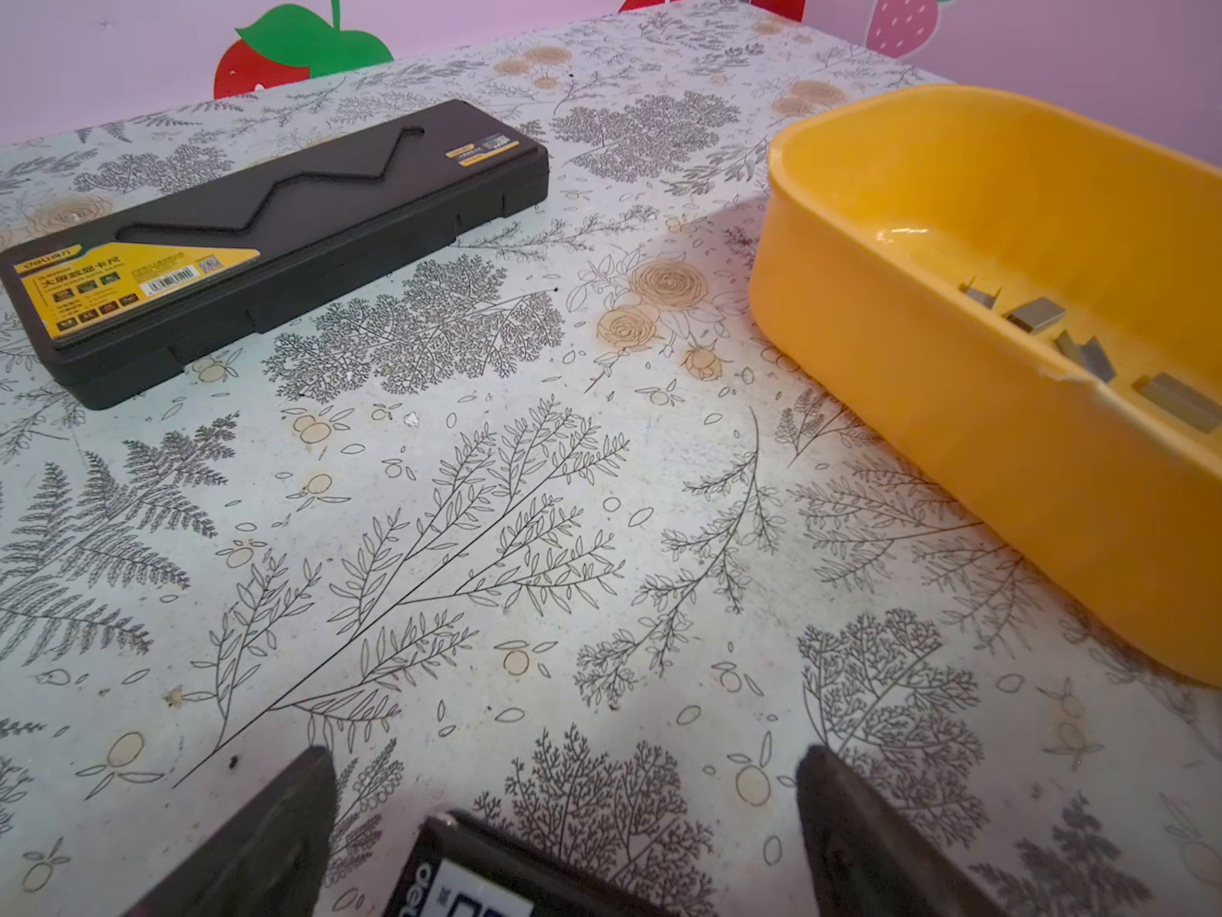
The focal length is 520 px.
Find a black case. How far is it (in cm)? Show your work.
Location: (358, 204)
Endpoints: (30, 341), (498, 121)
Size in the image = √((498 - 30)² + (341 - 121)²) = 517 px
Physical size ≈ 24.0 cm
Distance from the camera = focal length · physical size / size in the image = 520 · 24.0 / 517 = 24.1 cm
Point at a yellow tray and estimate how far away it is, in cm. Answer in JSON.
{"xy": [936, 189], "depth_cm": 26.8}
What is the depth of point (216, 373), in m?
0.220
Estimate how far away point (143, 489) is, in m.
0.187
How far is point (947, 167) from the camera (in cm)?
26.0
